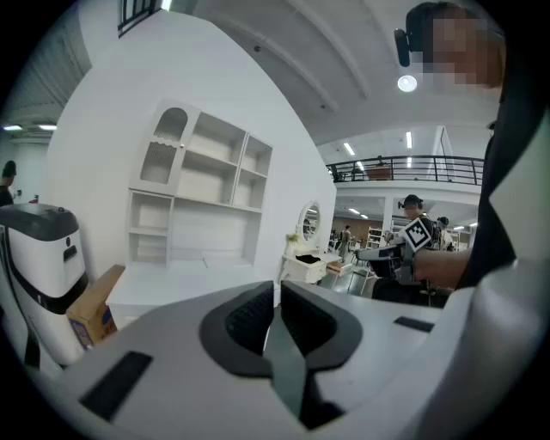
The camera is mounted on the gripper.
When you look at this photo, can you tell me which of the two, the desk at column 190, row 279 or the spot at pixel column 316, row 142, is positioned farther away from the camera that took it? spot at pixel column 316, row 142
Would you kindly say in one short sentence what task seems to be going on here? People seem to be operating or testing hand-held grippers in a large indoor space.
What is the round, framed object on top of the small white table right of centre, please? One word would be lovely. Mirror
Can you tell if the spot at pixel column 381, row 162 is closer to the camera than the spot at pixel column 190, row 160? nope
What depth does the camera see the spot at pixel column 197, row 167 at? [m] 0.943
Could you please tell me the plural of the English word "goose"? Geese
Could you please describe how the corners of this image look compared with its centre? Dark, with rounded black edges
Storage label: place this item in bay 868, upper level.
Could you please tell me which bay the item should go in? Bay 868
